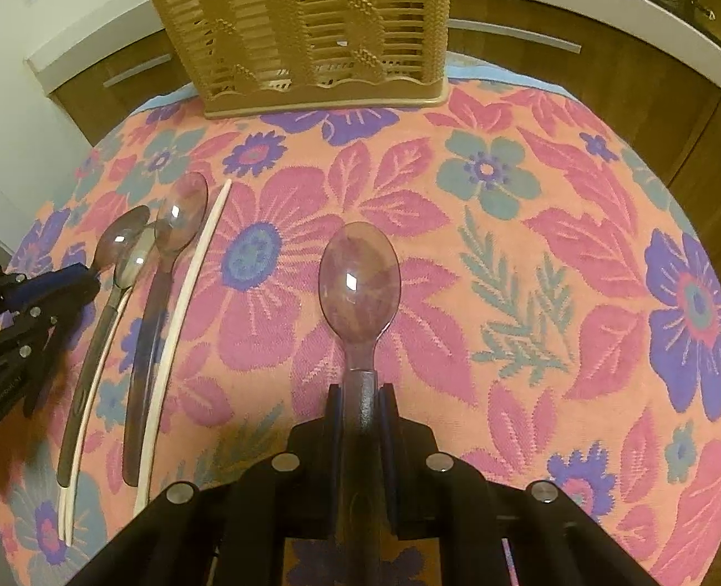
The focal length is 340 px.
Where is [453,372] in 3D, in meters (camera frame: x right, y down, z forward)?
(0.037, 0.031, 0.129)

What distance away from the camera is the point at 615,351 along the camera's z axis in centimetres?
12.3

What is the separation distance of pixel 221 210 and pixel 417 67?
0.148 m

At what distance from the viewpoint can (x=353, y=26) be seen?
15.4cm

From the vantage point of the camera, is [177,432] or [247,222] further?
[247,222]

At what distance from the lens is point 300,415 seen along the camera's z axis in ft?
0.416

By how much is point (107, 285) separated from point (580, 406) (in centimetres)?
25.7

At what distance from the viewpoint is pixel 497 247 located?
15.1 centimetres

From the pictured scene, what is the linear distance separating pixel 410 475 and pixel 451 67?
28.2 cm

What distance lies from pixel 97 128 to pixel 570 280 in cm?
70.2

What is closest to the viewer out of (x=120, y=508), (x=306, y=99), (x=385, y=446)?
(x=385, y=446)

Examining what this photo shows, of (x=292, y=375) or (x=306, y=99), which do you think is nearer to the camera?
(x=292, y=375)

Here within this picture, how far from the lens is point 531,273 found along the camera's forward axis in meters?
0.144

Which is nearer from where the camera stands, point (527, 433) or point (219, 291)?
point (527, 433)

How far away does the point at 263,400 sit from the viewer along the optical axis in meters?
0.131

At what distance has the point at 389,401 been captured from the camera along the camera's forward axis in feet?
0.343

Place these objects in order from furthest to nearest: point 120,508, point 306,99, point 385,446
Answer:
1. point 306,99
2. point 120,508
3. point 385,446

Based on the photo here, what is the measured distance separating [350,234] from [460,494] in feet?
0.370

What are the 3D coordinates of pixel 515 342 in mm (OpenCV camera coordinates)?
(65, 20, 131)

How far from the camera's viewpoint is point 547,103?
0.201 meters

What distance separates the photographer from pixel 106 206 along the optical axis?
19.9 cm

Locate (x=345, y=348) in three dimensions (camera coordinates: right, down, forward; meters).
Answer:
(-0.006, 0.022, 0.135)

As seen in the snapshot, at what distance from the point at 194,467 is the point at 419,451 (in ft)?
0.328
